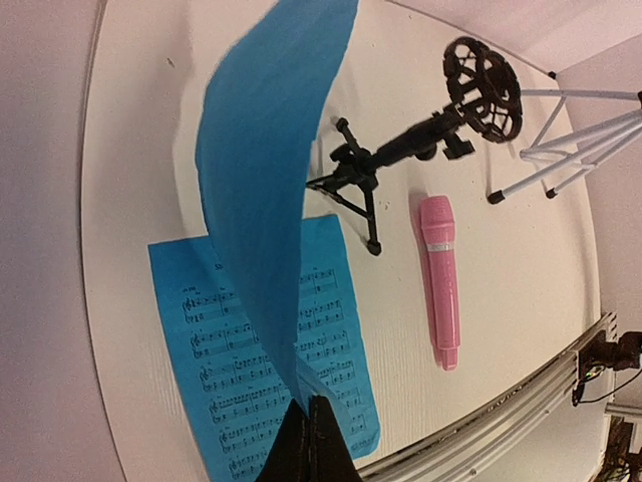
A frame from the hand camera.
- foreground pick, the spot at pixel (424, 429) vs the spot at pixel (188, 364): spot at pixel (188, 364)
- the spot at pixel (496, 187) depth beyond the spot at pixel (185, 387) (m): 0.235
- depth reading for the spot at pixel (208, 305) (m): 0.322
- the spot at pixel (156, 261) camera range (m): 0.308
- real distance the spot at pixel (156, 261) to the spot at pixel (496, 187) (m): 0.535
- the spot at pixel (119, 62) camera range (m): 0.313
